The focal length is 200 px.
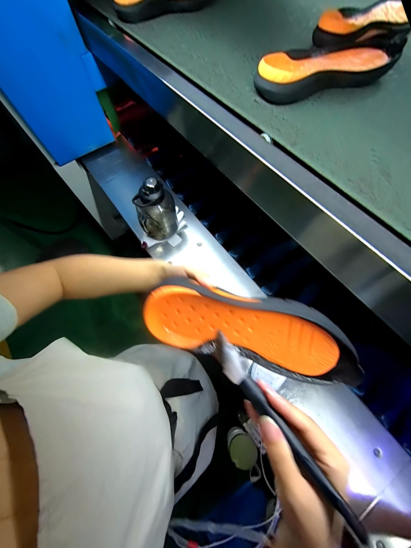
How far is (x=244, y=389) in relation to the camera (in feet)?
0.674

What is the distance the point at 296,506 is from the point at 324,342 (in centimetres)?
18.7

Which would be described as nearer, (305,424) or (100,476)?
(100,476)

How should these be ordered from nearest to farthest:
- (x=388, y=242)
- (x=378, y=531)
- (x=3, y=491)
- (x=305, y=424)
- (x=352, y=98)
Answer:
1. (x=3, y=491)
2. (x=305, y=424)
3. (x=388, y=242)
4. (x=352, y=98)
5. (x=378, y=531)

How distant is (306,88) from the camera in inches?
15.14

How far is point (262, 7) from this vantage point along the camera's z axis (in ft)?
1.768

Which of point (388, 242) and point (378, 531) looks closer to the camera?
point (388, 242)

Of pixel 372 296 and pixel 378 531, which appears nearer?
pixel 378 531

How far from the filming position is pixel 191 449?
0.369 meters

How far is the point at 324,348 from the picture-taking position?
29.5cm

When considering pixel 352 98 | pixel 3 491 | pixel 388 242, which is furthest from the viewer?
pixel 352 98

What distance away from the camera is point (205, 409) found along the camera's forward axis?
0.581 meters

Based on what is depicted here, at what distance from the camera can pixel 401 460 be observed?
1.673ft

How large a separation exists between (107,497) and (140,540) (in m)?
0.052

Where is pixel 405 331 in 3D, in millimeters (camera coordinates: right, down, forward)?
(461, 134, 481)

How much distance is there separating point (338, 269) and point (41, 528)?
0.804 m

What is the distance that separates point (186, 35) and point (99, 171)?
2.009 ft

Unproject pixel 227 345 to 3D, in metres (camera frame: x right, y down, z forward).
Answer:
(0.023, 0.079, 0.220)

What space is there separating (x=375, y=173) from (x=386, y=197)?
5.0 cm

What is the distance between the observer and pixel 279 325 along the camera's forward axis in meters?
0.291

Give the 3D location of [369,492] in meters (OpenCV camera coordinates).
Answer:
(0.394, 0.530, 0.495)

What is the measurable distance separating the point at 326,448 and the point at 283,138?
17.31 inches

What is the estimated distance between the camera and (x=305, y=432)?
175mm
